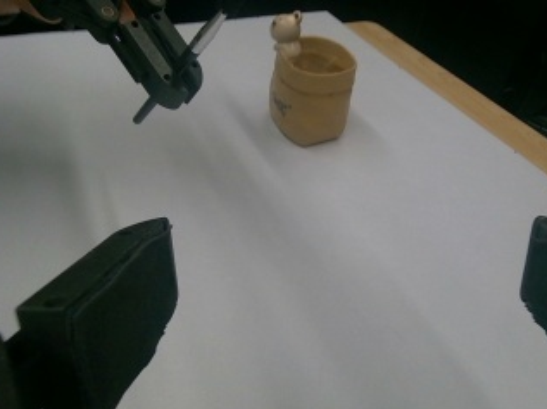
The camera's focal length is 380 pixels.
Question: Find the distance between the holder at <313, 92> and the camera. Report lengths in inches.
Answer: 12.8

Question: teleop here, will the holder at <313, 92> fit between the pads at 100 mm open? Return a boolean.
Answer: true

